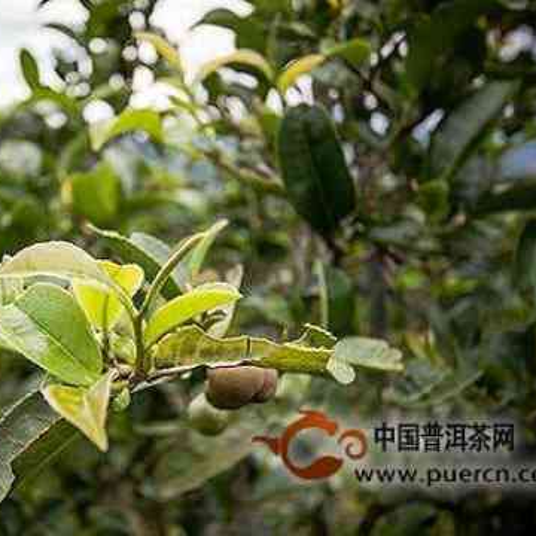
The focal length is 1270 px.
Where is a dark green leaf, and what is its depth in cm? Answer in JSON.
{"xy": [314, 168], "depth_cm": 56.4}
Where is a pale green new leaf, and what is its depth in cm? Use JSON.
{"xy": [237, 352], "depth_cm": 41.4}
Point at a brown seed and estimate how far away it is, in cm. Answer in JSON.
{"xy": [234, 386], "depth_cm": 44.7}
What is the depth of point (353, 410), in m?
0.64
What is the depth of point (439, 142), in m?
0.60
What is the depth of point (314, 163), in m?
0.56
